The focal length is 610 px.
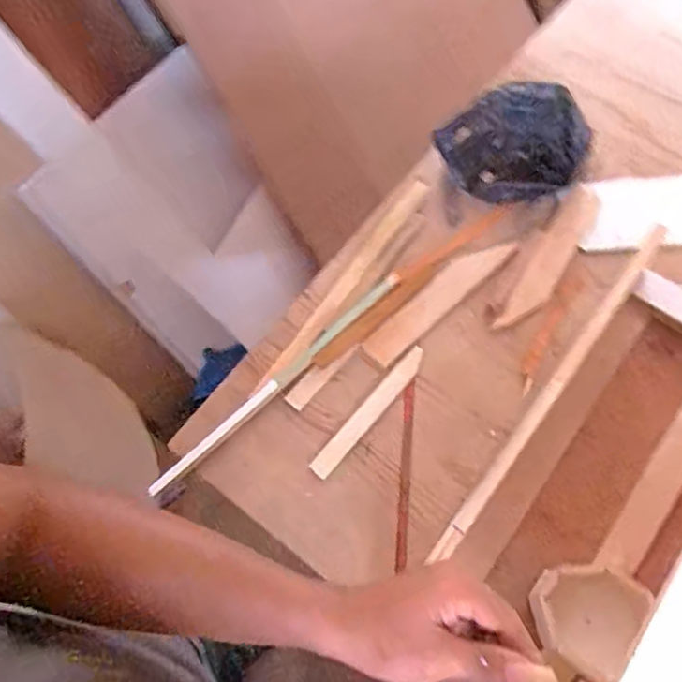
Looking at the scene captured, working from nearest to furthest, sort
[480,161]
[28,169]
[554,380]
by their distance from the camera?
1. [554,380]
2. [480,161]
3. [28,169]

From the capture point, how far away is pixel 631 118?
3.206ft

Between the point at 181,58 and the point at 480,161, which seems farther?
the point at 181,58

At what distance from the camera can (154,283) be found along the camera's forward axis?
5.133 ft

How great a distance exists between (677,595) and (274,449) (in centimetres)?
47.2

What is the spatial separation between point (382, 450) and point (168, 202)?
3.104ft

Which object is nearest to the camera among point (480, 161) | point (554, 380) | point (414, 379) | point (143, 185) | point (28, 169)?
point (554, 380)

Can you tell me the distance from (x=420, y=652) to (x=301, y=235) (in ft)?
4.169

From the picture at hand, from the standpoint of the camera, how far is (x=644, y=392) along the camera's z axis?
78.6 cm

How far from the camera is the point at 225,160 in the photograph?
139.6cm

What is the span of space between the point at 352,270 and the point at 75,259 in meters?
0.814

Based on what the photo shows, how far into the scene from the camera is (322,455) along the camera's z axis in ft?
2.561

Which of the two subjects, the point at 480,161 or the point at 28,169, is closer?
the point at 480,161

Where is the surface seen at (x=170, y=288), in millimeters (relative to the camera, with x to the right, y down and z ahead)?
(-441, -137, 1575)

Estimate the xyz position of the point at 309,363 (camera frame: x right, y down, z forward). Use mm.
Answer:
(-42, 31, 822)

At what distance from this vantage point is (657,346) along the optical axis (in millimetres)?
821

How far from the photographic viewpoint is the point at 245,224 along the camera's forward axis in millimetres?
1524

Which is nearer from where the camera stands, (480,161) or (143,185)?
(480,161)

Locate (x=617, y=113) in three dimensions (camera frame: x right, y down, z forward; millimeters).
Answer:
(441, -362, 979)

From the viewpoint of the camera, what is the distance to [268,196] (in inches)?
58.38

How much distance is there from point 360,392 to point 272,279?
34.87 inches

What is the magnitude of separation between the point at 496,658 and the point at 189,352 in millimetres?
1377

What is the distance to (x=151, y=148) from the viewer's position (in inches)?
52.98
